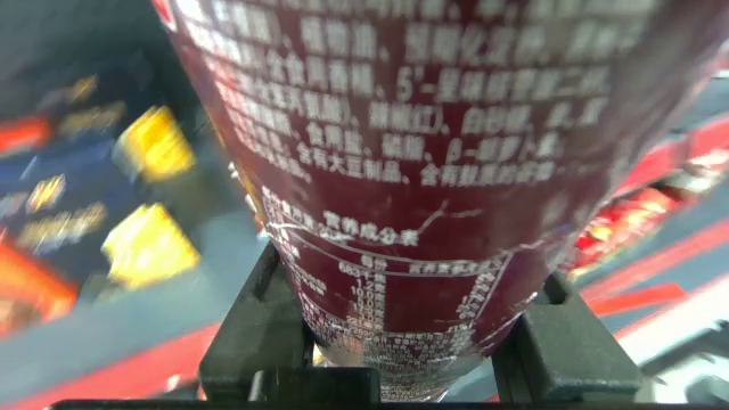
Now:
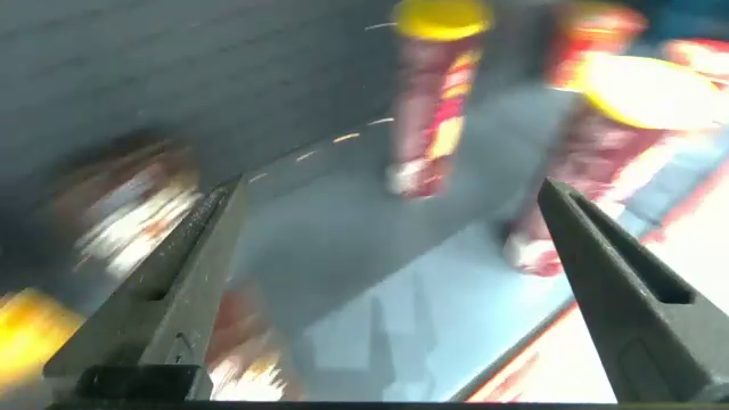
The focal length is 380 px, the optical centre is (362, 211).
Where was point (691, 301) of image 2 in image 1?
on the gripper
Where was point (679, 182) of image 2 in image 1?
[712, 109]
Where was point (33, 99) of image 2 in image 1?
out of view
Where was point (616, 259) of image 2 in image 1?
on the gripper
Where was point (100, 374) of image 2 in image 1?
on the gripper
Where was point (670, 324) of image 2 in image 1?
on the gripper
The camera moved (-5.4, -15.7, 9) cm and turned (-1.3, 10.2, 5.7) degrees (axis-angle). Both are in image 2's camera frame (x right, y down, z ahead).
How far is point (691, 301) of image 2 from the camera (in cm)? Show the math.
Match in image 1: it moves with the camera, so can't triangulate
Depth ~ 7.6 cm
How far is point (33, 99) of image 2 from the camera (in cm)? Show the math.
Match in image 1: out of view, so can't triangulate
Depth ~ 25.9 cm
